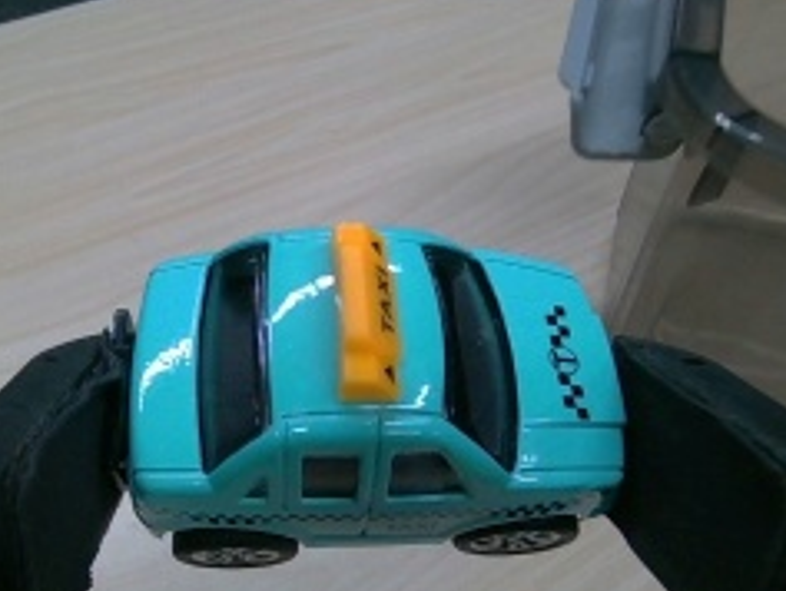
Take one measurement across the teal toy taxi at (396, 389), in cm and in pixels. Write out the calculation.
Actual size ~ 6.0 cm
Edge pixels: (130, 403), (614, 379)
Size in pixels = sqrt((614 - 130)**2 + (403 - 379)**2) = 485 px
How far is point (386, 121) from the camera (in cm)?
35.1
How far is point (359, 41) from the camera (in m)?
0.392
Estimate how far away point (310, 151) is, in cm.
33.9
